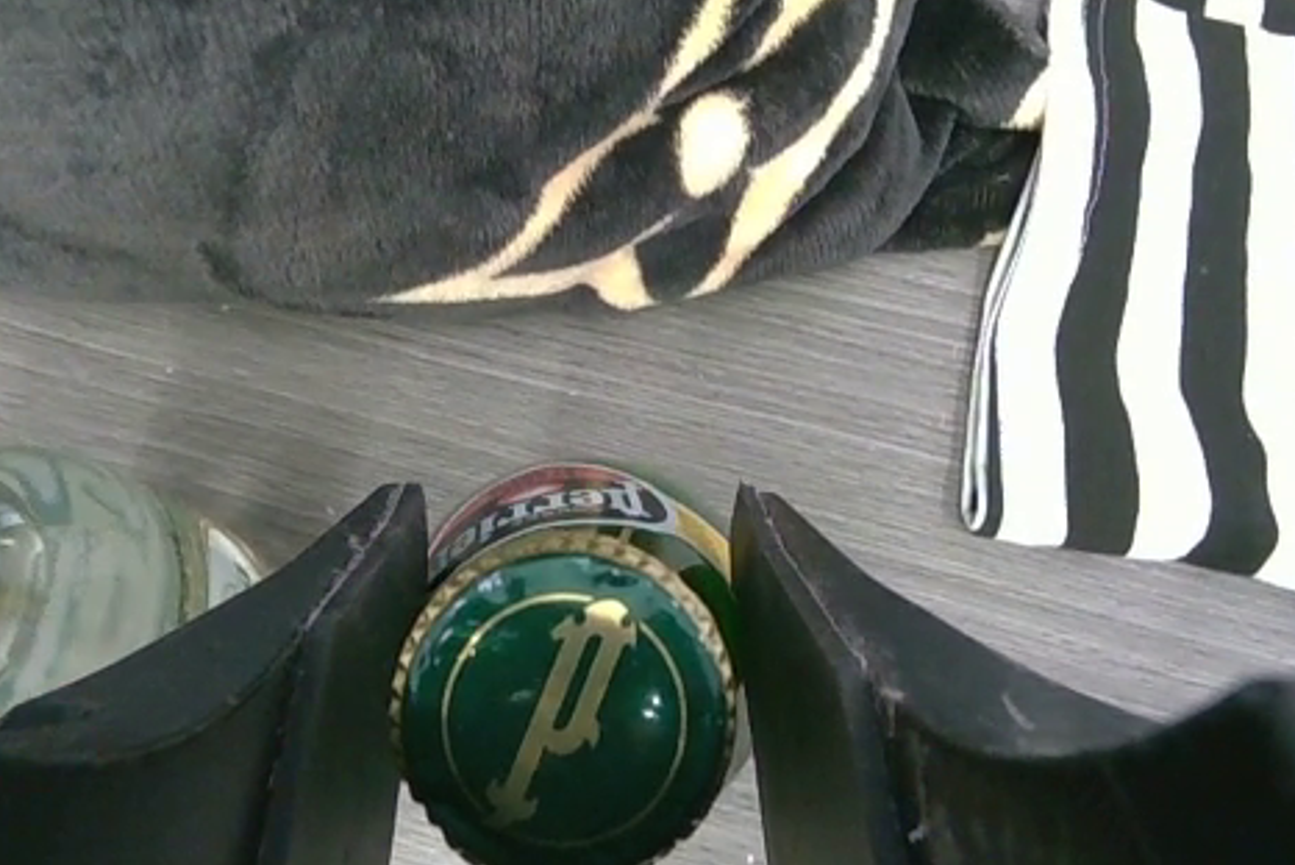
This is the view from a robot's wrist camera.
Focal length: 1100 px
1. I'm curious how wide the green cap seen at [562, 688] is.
about 3.8 centimeters
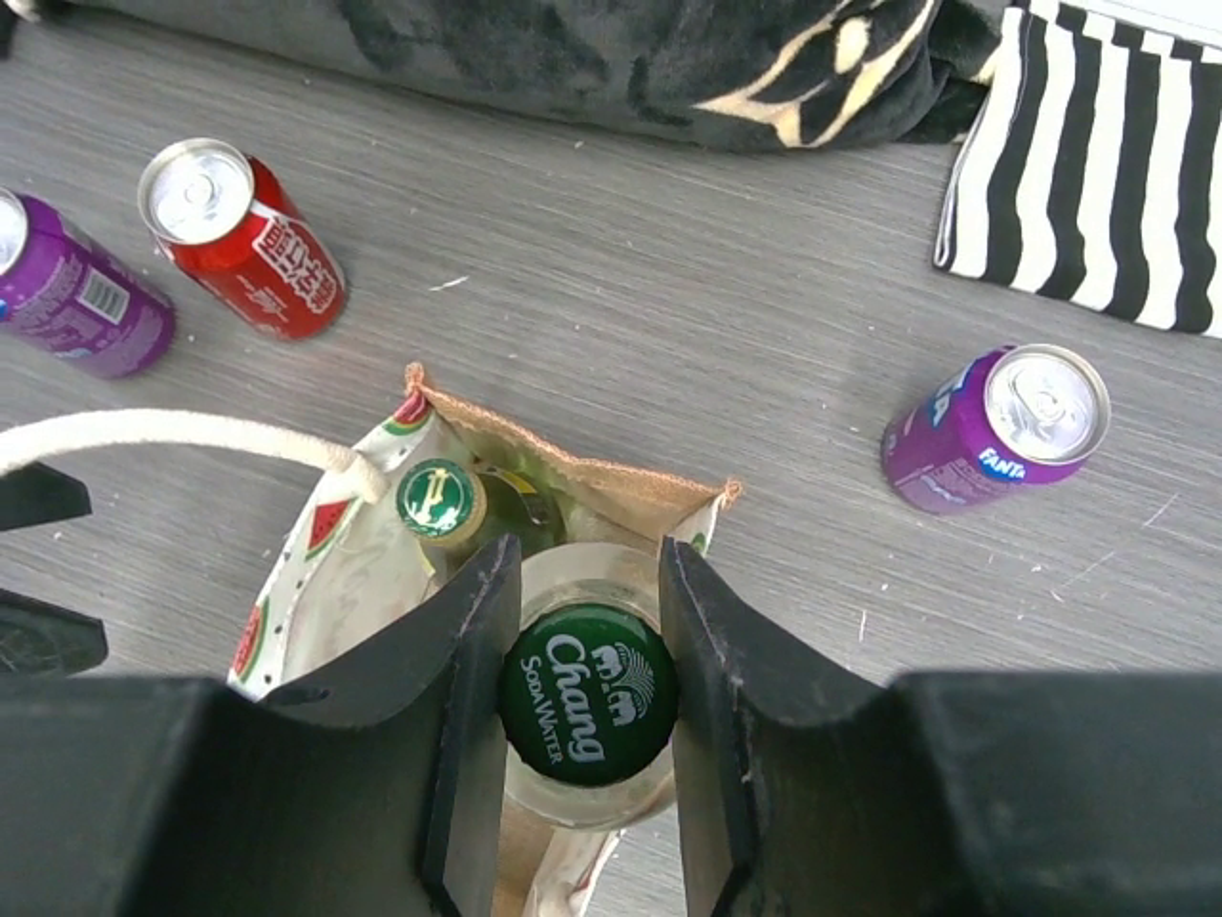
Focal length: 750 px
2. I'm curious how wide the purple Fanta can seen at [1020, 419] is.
about 6.0 centimeters
